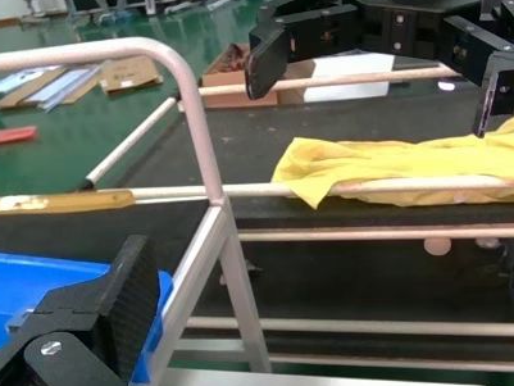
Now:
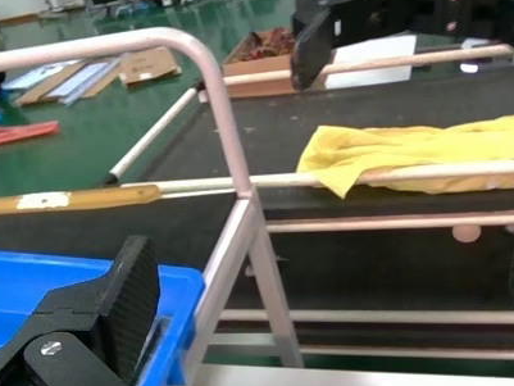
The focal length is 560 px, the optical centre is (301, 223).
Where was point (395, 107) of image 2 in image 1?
[370, 121]
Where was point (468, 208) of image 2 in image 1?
[437, 221]
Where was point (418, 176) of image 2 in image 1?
[389, 189]
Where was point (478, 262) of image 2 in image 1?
[447, 275]
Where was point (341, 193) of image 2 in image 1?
[314, 203]
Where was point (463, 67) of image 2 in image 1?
[440, 85]
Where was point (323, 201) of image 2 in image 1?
[296, 212]
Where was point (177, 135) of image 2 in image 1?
[155, 143]
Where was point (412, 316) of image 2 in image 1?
[382, 326]
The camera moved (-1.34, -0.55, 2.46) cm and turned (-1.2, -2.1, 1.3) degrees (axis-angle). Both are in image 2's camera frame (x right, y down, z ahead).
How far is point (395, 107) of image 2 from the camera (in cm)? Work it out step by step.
Match in image 1: (370, 121)
Lens distortion: small
With the camera's turn undone = (370, 121) rotated by (1.2, 2.1, -1.3) degrees = (389, 106)
Disparity in x = 389 - 395 = -6 px, too small to triangulate
Estimated depth ≈ 158.9 cm
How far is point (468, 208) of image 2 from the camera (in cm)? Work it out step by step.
Match in image 1: (437, 221)
Lens distortion: small
With the camera's turn undone = (437, 221) rotated by (1.2, 2.1, -1.3) degrees = (459, 206)
Disparity in x = 459 - 468 = -9 px, too small to triangulate
Estimated depth ≈ 114.8 cm
